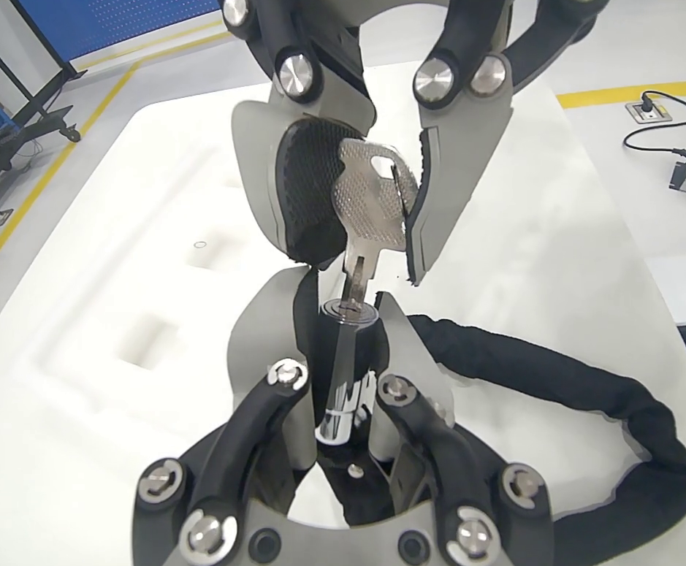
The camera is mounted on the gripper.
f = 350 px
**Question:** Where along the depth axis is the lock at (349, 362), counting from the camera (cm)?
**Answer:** 10.5 cm

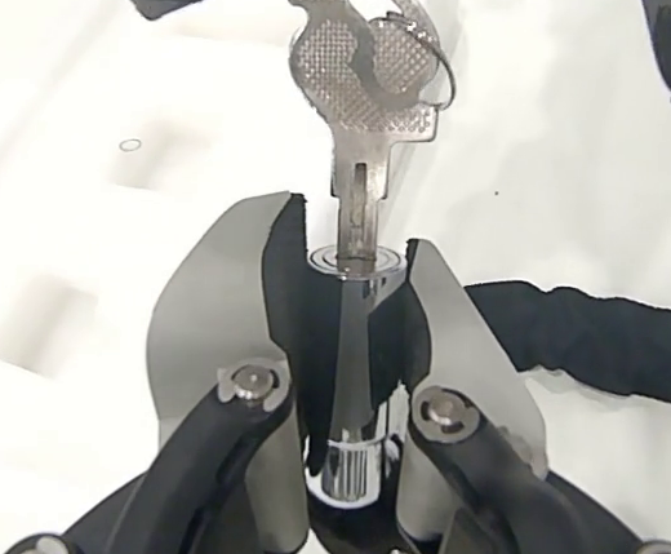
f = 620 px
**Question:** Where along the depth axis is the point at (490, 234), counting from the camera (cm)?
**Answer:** 25.8 cm

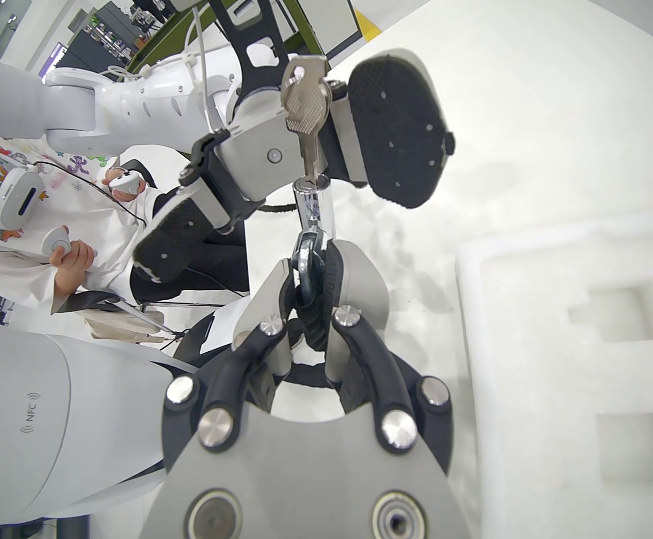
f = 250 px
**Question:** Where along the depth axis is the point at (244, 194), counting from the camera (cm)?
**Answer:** 14.4 cm

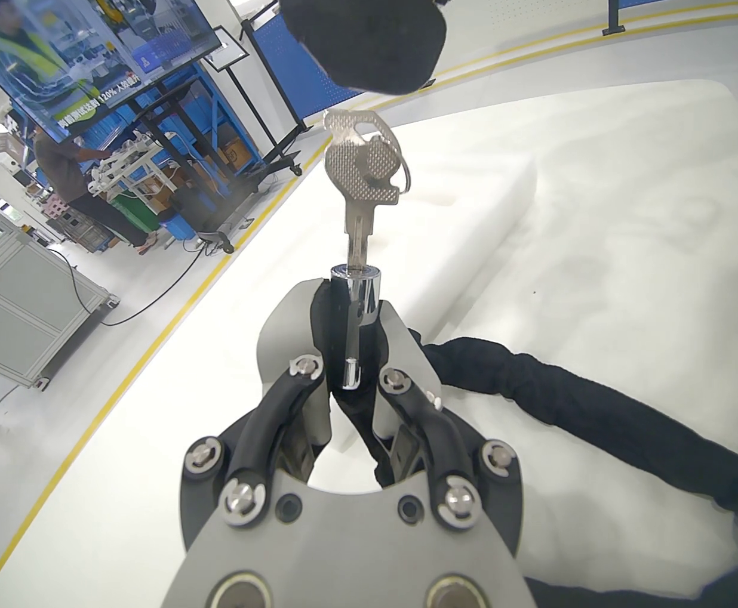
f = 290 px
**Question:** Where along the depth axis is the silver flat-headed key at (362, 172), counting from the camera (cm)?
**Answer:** 10.5 cm

